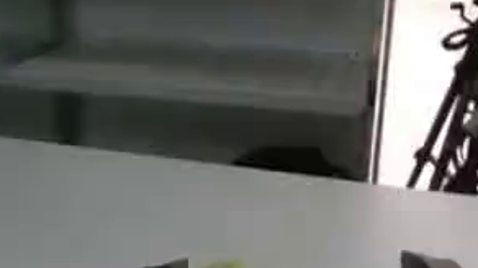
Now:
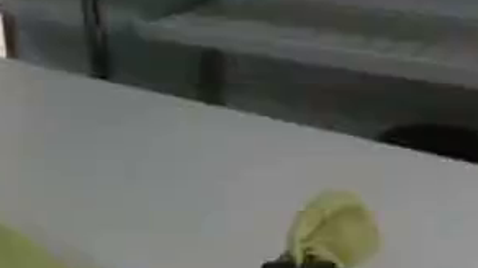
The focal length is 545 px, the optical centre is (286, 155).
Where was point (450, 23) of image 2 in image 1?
[289, 56]
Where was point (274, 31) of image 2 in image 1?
[130, 72]
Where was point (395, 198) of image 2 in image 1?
[251, 206]
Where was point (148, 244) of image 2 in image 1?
[58, 264]
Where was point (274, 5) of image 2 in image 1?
[127, 47]
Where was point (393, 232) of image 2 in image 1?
[251, 231]
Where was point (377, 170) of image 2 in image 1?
[235, 187]
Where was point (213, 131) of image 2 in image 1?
[94, 169]
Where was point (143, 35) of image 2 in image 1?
out of view
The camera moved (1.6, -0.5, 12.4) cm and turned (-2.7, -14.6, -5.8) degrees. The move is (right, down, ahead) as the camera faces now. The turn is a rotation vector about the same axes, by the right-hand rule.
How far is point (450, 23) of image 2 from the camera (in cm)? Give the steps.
In image 1: (289, 56)
Lens distortion: small
Corrected for the turn = (289, 56) rotated by (2.7, 14.6, 5.8) degrees = (444, 33)
Parallax in y = 33 − 23 = 10 px
Pixels from centre = 33 − 155 = -122 px
Depth = (focal length × move down − pixels from centre × move ahead) ÷ parallax = (545 × (-0.5) − (-122) × 12.4) ÷ 10 = (-272.5 − (-1512.8)) ÷ 10 = 1240.3 ÷ 10 = 124.0 cm
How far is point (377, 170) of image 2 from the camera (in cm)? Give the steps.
In image 1: (235, 187)
Lens distortion: small
Corrected for the turn = (235, 187) rotated by (2.7, 14.6, 5.8) degrees = (373, 163)
Parallax in y = 163 − 170 = -7 px, too small to triangulate
Depth by eye ≈ 46.6 cm
